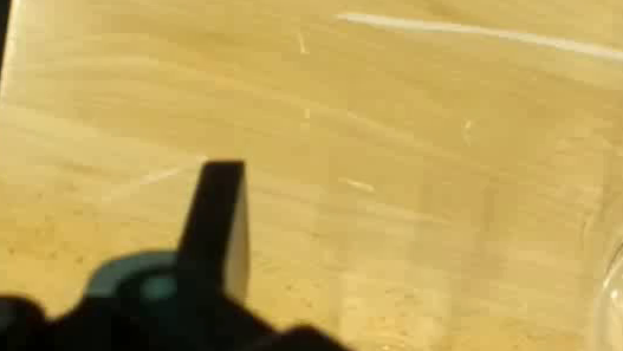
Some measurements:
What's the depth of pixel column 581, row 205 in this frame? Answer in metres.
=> I'd estimate 0.420 m.
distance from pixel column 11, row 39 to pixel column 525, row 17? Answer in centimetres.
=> roughly 26.2 cm
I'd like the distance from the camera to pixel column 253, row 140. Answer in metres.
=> Around 0.444 m.
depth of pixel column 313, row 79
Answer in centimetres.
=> It's roughly 43.1 cm from the lens.
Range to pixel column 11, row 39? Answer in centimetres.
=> Somewhere near 45.6 cm.
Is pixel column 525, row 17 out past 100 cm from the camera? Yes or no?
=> No
